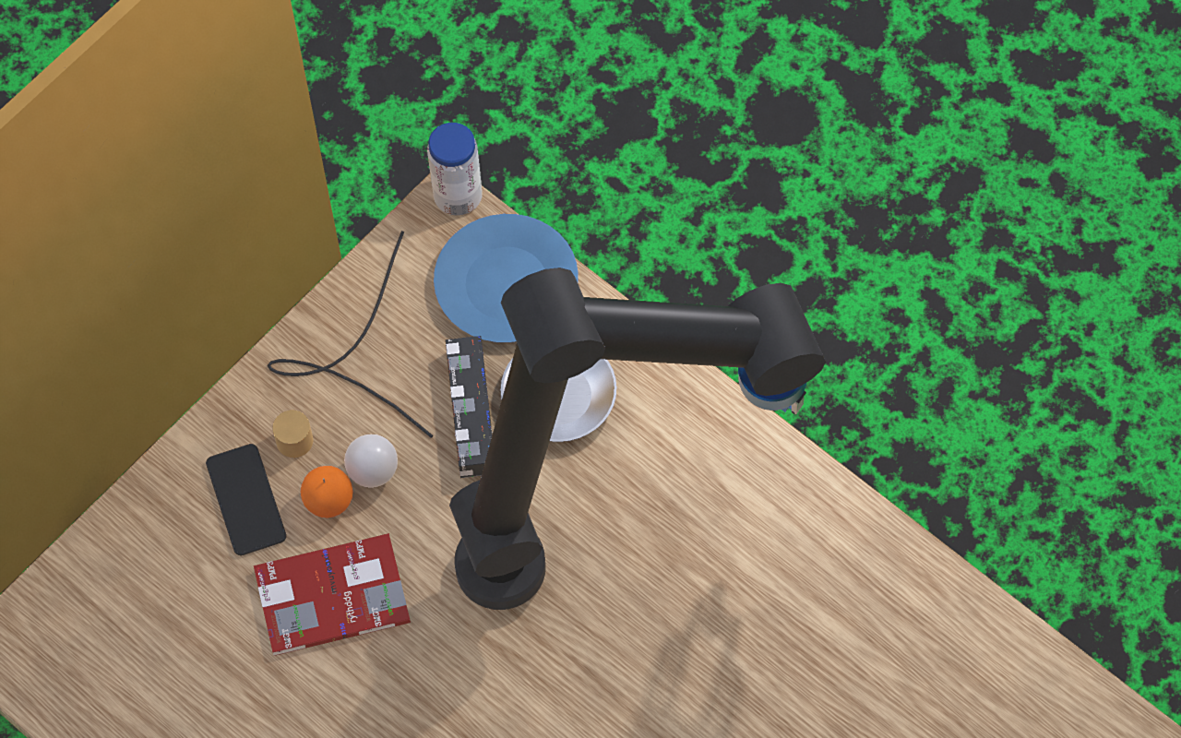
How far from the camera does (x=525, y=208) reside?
5.08 m

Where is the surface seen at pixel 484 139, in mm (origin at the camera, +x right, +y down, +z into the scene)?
(-169, -366, 5139)

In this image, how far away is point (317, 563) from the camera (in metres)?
4.09

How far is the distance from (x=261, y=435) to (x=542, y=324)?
2.613 feet

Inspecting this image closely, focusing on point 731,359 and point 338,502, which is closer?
point 731,359

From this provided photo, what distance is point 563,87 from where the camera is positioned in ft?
16.99

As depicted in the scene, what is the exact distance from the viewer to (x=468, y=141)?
165.17 inches

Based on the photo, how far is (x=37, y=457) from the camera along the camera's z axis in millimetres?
4628

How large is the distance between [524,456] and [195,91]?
2.865ft

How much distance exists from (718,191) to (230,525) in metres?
1.27

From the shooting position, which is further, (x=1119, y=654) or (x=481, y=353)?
(x=1119, y=654)

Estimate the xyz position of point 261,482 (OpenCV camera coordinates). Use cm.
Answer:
(-42.4, 14.6, 414.4)

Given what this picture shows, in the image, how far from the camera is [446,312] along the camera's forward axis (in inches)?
166.55

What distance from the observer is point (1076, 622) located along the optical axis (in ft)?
15.63

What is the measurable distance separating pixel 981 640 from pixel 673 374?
53.5cm

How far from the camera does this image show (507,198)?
5092mm

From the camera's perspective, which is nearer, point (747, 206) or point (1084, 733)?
point (1084, 733)
